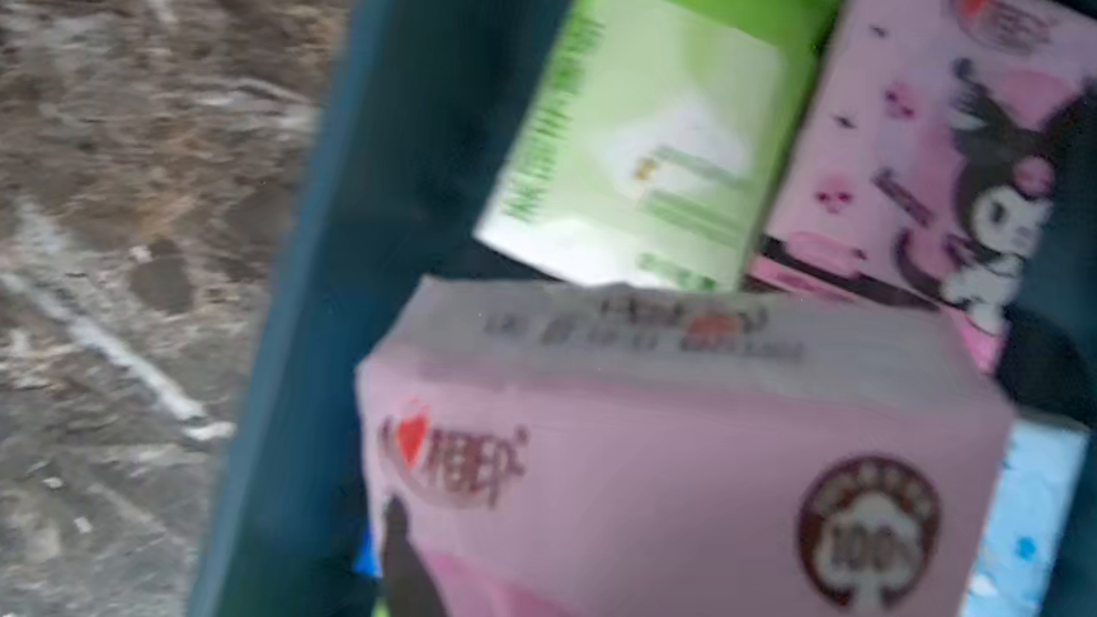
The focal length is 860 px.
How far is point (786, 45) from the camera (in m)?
0.165
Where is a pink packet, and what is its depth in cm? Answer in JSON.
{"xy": [684, 488], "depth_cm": 6.3}
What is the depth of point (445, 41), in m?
0.159
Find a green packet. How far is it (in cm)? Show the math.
Position in the image: (643, 165)
Endpoints: (546, 65), (783, 156)
Span in pixels = sqrt((783 - 546)^2 + (156 - 65)^2) = 254 px
Physical span: about 4.9 cm
Distance = focal length * physical span / span in pixels = 860 * 4.9 / 254 = 16.6 cm
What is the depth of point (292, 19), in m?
0.206
